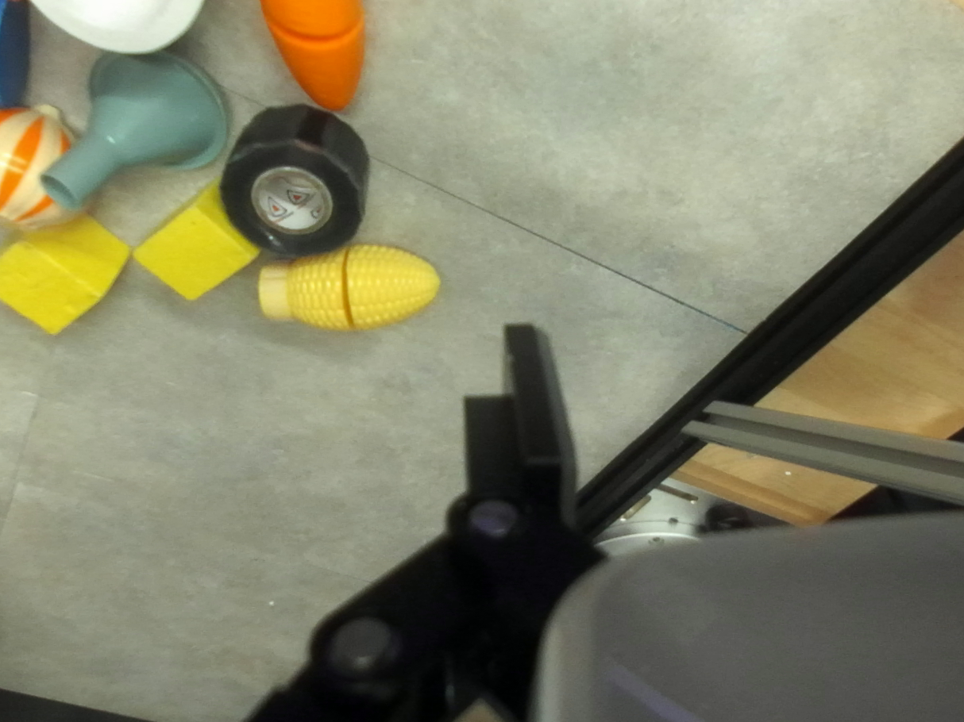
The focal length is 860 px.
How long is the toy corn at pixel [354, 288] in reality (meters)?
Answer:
0.081 m
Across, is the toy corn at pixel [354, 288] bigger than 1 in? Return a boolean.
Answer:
true
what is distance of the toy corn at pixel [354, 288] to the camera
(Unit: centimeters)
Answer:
36.7 cm
